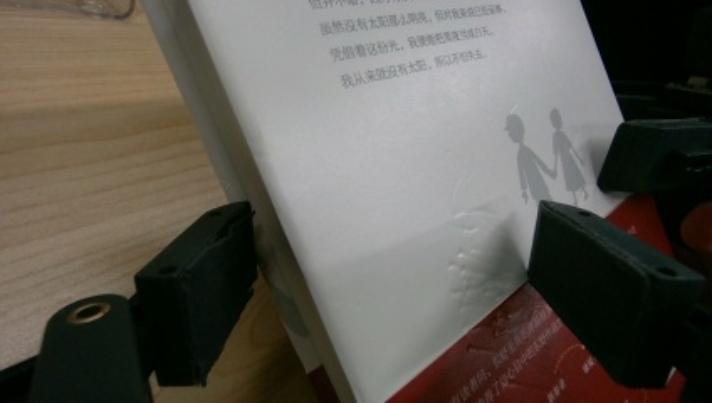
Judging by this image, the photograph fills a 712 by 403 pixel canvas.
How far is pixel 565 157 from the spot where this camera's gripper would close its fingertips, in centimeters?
6.2

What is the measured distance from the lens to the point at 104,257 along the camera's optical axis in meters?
0.12

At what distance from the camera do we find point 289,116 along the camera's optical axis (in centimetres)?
7.9

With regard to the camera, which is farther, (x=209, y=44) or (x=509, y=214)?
(x=509, y=214)

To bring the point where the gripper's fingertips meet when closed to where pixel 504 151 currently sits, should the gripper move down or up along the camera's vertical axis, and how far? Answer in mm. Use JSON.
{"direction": "up", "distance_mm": 21}

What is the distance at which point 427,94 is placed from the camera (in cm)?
9.7

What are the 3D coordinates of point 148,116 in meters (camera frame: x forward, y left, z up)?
(0.180, 0.103, 0.043)

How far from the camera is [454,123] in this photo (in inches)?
3.91

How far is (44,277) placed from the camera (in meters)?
0.11

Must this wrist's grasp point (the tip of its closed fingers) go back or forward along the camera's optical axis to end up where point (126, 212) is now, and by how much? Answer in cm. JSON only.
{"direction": "forward", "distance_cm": 2.8}

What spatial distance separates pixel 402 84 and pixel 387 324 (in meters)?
0.06

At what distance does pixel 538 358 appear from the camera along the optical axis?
0.11 meters

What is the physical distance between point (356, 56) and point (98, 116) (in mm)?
141

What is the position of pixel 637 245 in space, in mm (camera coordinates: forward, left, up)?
(67, -53, -8)

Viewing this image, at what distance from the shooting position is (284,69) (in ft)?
0.26

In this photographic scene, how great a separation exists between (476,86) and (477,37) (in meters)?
0.02

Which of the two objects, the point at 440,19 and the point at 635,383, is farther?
the point at 440,19

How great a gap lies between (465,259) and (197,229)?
2.61 inches

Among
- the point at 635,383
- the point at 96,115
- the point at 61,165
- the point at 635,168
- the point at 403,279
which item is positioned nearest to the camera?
the point at 635,383

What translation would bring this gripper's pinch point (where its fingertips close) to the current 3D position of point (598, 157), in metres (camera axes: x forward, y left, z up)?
(0.015, -0.075, 0.023)

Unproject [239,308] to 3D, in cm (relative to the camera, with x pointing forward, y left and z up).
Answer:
(8.3, 2.7, -2.4)

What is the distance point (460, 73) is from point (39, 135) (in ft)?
0.54

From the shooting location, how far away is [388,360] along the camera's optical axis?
8.3 centimetres

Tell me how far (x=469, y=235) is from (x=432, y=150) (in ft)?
0.08

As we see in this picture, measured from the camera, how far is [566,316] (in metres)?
0.08

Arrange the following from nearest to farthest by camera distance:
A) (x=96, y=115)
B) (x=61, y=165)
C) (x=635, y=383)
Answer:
(x=635, y=383) → (x=61, y=165) → (x=96, y=115)

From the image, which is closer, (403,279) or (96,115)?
(403,279)
